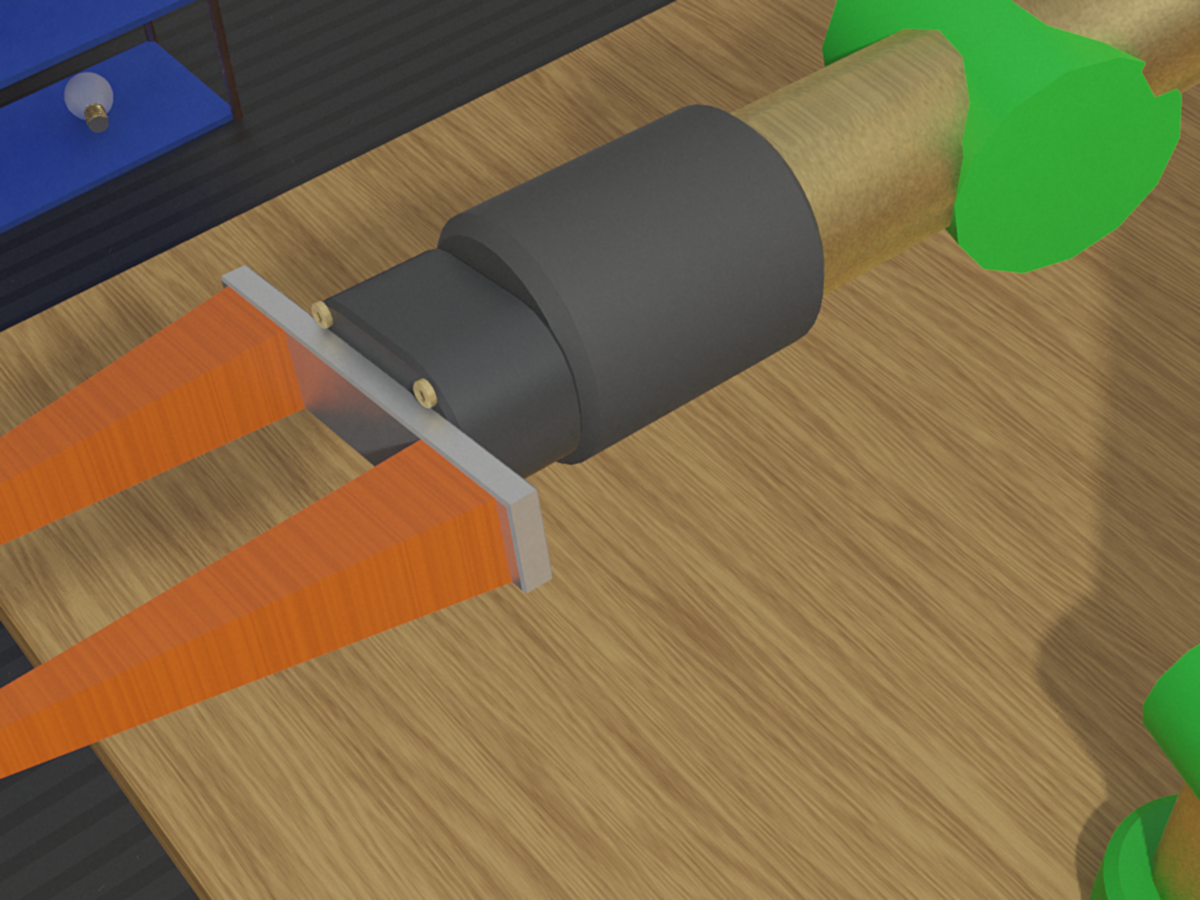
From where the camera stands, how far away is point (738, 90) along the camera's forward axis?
0.911m

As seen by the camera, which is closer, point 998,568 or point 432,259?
point 432,259

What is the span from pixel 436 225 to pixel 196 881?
0.341 metres

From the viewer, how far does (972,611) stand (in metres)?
0.691

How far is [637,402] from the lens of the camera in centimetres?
32.1

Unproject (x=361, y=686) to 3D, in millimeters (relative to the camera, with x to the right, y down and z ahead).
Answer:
(-89, 88, 675)

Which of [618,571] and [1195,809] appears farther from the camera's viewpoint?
[618,571]

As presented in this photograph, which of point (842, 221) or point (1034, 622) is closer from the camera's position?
point (842, 221)

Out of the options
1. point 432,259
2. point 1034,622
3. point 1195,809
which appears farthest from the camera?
point 1034,622

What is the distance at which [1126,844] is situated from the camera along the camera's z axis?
1.918ft

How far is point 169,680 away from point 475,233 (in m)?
0.097

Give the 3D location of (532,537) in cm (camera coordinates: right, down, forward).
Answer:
(-1.1, 1.4, 28.5)

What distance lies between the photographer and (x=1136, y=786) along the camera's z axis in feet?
2.095

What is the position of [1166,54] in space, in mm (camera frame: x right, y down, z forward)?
(110, -77, 351)

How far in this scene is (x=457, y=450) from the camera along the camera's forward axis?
292 mm

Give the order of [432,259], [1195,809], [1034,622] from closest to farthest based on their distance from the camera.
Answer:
[432,259] < [1195,809] < [1034,622]

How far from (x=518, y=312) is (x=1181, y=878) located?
0.347 metres

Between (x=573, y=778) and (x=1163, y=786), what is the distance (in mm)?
208

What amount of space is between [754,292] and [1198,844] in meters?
0.297

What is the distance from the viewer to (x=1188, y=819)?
0.540 meters

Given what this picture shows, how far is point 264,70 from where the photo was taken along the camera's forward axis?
90.59 inches

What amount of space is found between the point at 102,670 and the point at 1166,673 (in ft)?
1.141

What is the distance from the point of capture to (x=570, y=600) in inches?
27.53
